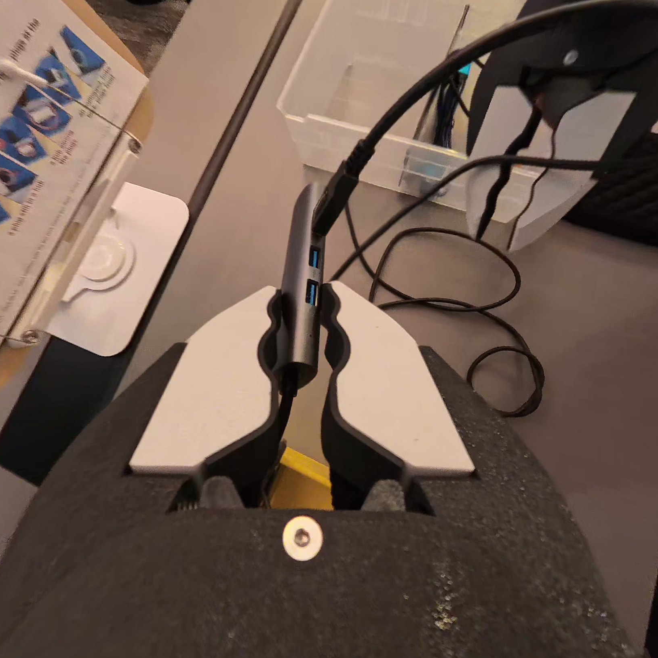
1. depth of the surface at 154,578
It's roughly 4.5 centimetres from the lens.
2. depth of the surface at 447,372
It's roughly 9.0 centimetres from the lens.
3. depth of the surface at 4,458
It's roughly 37.7 centimetres from the lens.
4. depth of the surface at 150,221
It's roughly 41.5 centimetres from the lens.
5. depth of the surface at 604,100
It's roughly 17.4 centimetres from the lens.
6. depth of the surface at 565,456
It's roughly 35.4 centimetres from the lens.
